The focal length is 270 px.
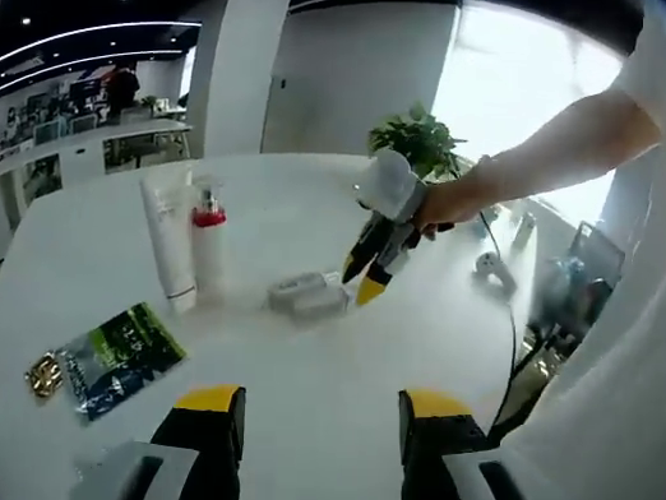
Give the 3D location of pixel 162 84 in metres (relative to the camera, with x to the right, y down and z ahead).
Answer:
(-3.596, -3.641, 4.127)

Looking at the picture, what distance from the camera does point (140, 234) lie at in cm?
43.7

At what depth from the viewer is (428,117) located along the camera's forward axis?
1002mm

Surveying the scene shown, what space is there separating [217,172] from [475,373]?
883 millimetres

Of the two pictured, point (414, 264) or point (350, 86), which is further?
point (350, 86)

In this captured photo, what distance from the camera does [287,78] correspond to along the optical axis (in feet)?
9.77

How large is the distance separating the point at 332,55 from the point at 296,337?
323.4 centimetres

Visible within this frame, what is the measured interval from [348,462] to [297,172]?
0.92m

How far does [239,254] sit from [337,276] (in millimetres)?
174

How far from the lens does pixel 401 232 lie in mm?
329

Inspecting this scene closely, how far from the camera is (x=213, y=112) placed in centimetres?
222.8

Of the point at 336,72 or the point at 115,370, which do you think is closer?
the point at 115,370

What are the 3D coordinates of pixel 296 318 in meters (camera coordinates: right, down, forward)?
(-0.049, 0.091, 0.351)

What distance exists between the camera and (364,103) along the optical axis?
2.50m

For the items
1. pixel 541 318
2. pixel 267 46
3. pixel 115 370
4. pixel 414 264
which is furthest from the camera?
pixel 267 46

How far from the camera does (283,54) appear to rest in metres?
2.90

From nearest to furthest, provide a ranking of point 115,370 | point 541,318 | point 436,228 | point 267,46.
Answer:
1. point 115,370
2. point 436,228
3. point 541,318
4. point 267,46

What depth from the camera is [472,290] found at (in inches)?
20.01

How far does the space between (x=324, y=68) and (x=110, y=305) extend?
3.23 metres

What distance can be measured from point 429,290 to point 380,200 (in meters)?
0.25

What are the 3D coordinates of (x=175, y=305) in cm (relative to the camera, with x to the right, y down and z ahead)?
(-20.1, 6.9, 29.7)

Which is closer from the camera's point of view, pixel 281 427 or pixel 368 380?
pixel 281 427

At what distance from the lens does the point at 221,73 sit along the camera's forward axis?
6.700ft
